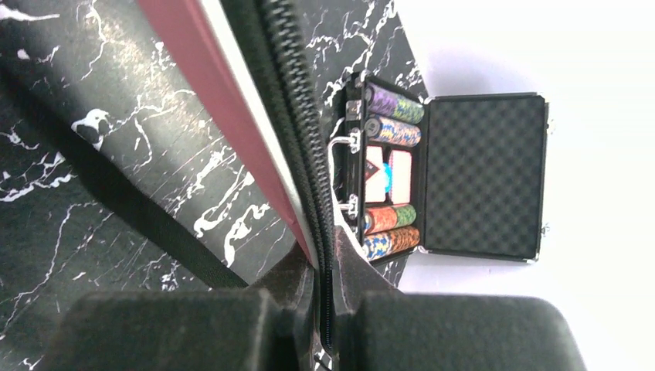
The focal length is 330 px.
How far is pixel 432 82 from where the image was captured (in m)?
0.73

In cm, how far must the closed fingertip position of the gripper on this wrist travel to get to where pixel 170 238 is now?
22.1

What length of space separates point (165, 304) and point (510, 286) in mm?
686

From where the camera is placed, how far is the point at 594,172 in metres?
0.66

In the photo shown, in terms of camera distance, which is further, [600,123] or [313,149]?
[600,123]

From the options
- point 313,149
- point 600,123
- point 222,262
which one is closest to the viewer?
point 313,149

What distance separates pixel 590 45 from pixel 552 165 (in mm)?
259

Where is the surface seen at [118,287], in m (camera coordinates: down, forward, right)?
(0.084, 0.281, -0.178)

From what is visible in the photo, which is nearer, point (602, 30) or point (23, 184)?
point (23, 184)

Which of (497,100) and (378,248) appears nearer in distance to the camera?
(378,248)

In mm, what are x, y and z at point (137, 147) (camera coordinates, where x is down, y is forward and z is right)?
(-36, 286, -165)

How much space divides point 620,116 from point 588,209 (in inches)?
7.10

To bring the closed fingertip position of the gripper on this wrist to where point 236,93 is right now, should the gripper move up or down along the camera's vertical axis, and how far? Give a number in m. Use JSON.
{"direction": "up", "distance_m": 0.038}

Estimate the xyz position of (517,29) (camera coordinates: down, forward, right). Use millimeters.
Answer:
(-273, 567, 325)

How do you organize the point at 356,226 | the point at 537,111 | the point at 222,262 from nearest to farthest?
the point at 222,262 < the point at 356,226 < the point at 537,111

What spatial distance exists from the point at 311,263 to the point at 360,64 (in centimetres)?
49.2

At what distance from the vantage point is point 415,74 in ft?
2.25

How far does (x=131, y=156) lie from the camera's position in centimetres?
28.3

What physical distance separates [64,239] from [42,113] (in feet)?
0.31

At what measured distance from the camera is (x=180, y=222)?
12.56 inches

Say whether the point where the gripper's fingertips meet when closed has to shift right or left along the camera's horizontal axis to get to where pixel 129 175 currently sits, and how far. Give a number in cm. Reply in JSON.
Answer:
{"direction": "left", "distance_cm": 16.8}

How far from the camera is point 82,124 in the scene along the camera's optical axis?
0.26 meters

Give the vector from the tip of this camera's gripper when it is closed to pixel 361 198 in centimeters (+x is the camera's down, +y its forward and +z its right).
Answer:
(-0.7, 33.4, 4.9)

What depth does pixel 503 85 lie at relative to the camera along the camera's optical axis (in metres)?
0.66

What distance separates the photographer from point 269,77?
61 millimetres

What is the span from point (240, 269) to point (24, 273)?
0.613ft

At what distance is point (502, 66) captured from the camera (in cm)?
63.2
